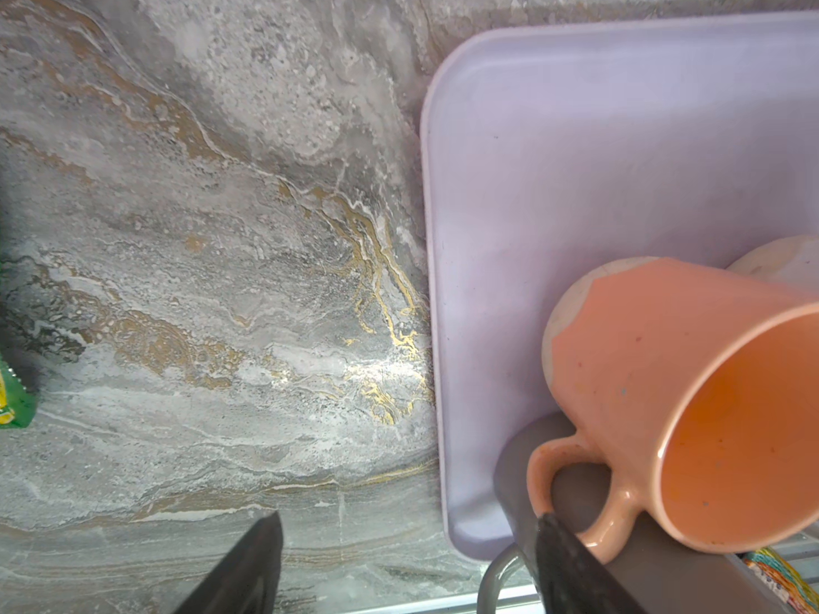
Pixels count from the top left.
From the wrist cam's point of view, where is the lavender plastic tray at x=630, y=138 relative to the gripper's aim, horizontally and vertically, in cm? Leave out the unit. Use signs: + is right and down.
[+11, -8]
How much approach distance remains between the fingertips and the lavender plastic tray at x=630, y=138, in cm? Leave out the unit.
13
